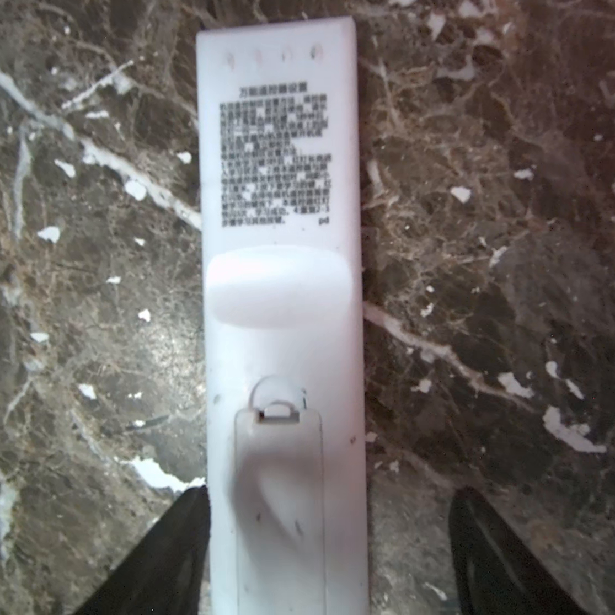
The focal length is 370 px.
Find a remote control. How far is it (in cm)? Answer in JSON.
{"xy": [283, 297], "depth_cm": 10.7}
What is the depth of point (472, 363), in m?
0.121
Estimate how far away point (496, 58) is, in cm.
11.9
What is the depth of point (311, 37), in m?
0.106
